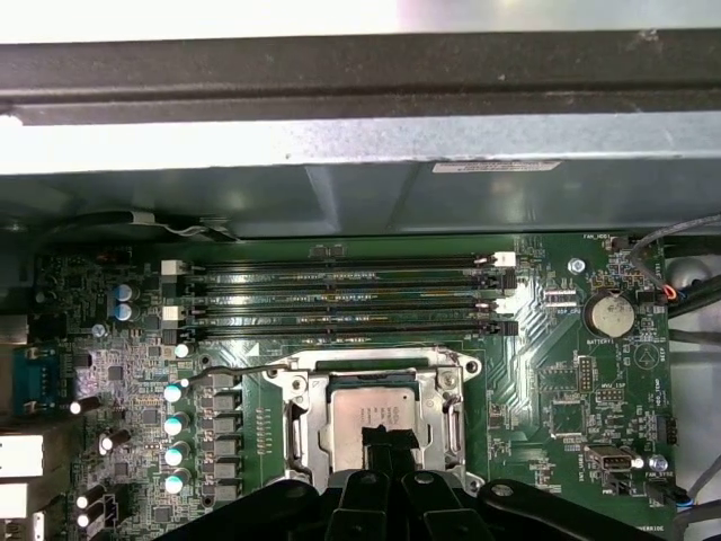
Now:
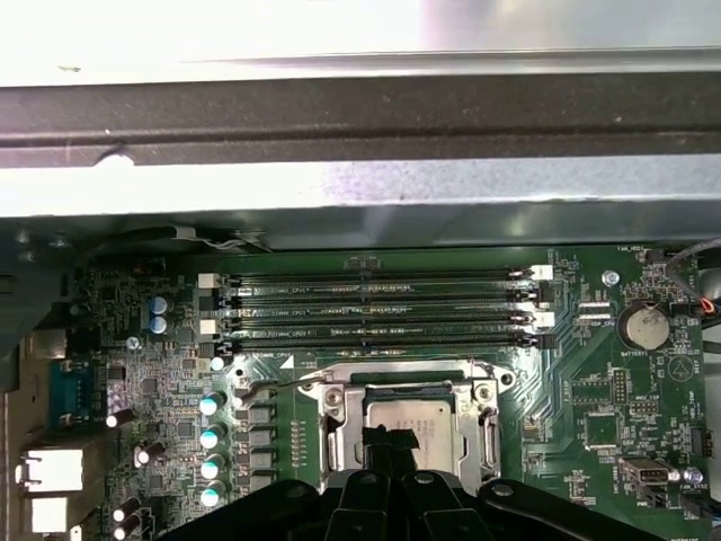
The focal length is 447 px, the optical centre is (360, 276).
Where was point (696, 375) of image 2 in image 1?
[662, 363]
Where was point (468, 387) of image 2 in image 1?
[432, 374]
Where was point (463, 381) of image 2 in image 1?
[427, 368]
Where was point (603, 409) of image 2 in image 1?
[569, 397]
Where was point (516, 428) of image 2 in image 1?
[482, 416]
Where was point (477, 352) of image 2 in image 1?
[442, 339]
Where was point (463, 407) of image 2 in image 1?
[427, 394]
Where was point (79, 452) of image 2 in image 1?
[39, 438]
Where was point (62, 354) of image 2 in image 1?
[24, 340]
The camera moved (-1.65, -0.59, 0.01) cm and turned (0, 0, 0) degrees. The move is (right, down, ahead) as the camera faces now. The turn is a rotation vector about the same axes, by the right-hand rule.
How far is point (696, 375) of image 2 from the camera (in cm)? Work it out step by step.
Same point in image 1: (662, 363)
Lens distortion: small
Corrected for the turn = (662, 363) rotated by (0, 0, 0) degrees = (662, 363)
Parallax in x = 662 - 696 = -34 px
Pixels from centre = 662 - 360 = 302 px
Depth = (focal length * move right - pixels from centre * move ahead) / parallax = (447 * (-1.65) - 302 * 0.01) / (-34) = (-737.55 - 3.02) / (-34) = -740.57 / (-34) = 21.8 cm
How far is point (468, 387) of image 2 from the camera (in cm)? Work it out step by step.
Same point in image 1: (432, 374)
Lens distortion: small
Corrected for the turn = (432, 374) rotated by (0, 0, 0) degrees = (432, 374)
Parallax in x = 432 - 468 = -36 px
Pixels from centre = 432 - 360 = 72 px
Depth = (focal length * move right - pixels from centre * move ahead) / parallax = (447 * (-1.65) - 72 * 0.01) / (-36) = (-737.55 - 0.72) / (-36) = -738.27 / (-36) = 20.5 cm
